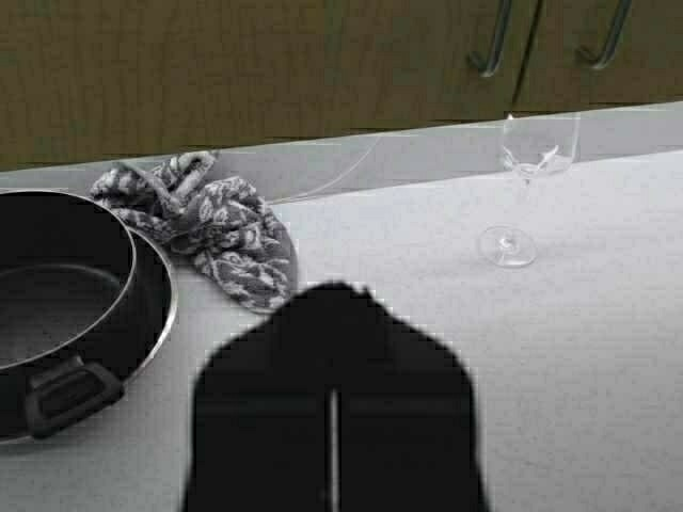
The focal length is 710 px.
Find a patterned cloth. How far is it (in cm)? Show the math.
Location: (213, 230)
Edges: (141, 169), (294, 276)
Apparent size = √((294 − 141)² + (276 − 169)²) = 187 px
Real size ≈ 20.1 cm
Distance = focal length × real size / apparent size = 710 × 20.1 / 187 = 76.3 cm
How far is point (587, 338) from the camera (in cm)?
75.0
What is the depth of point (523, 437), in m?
0.658
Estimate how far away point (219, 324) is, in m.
0.740
